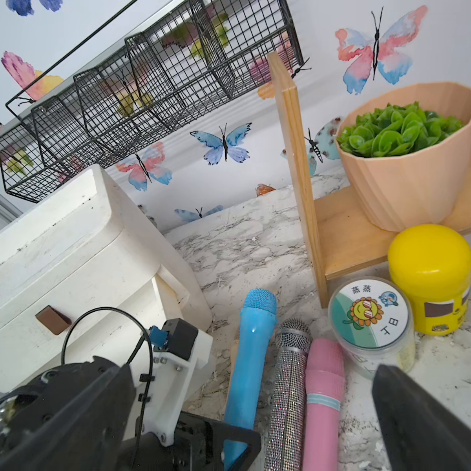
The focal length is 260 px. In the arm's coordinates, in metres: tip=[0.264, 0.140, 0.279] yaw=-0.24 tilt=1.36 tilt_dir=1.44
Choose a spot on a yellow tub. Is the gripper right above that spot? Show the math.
Yellow tub: at (431, 273)
Spot straight below the gripper: below the picture
Gap right in the picture ≈ 0.120 m
Gap up in the picture ≈ 0.135 m
Picture right, in the arm's axes = (cos(yaw), sin(yaw)) = (cos(-0.24), sin(-0.24)) = (0.971, -0.238)
Picture up, in the arm's axes = (-sin(yaw), cos(yaw)) = (0.238, 0.971)
Move = gap right × picture right + gap up × picture up = 0.120 × (0.971, -0.238) + 0.135 × (0.238, 0.971) = (0.149, 0.103) m
Target = tip + move = (0.264, 0.140) + (0.149, 0.103) = (0.413, 0.243) m
Distance to move = √(0.149² + 0.103²) = 0.181 m
Lined up (within 0.02 m)? 0.181 ≥ 0.02, so no
